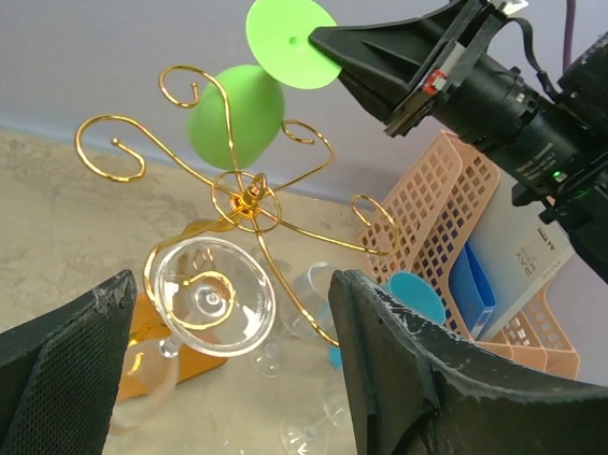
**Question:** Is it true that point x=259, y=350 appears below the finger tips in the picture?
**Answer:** Yes.

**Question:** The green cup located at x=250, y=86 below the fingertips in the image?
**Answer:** No.

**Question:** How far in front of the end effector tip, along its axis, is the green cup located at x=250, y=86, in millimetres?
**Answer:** Around 235mm to go.

